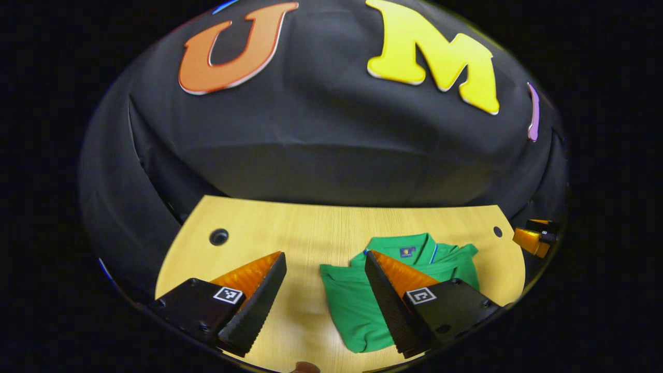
larger camera distance the spot at (362,227) or the spot at (273,259) ... The spot at (362,227)
larger camera distance the spot at (395,153) or the spot at (401,92) ... The spot at (395,153)
larger camera distance the spot at (435,172) or the spot at (356,205) ... The spot at (356,205)
the spot at (411,233) camera distance ... 32.7 cm
